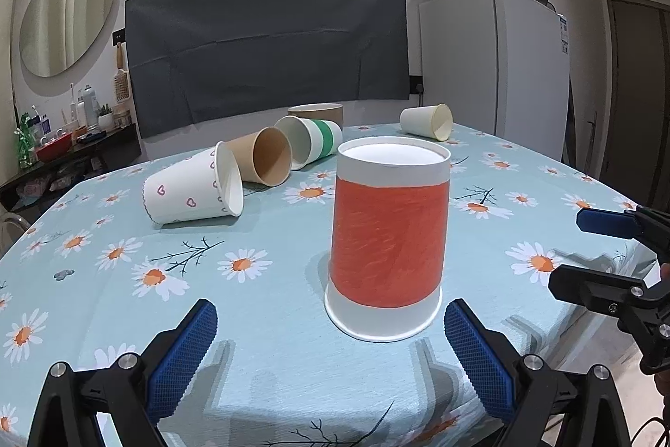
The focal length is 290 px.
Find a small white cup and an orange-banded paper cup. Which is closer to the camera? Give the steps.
Small white cup: at (431, 122), depth ≈ 48.2 cm
Orange-banded paper cup: at (390, 222), depth ≈ 11.5 cm
Depths: 11.5 < 48.2
Closer to the camera: orange-banded paper cup
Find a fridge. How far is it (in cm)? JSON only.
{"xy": [495, 51], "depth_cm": 69.3}
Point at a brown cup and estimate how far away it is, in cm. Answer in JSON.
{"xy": [261, 153], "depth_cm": 36.4}
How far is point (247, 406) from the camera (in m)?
0.11
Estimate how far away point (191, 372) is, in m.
0.08
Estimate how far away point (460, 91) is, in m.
0.93
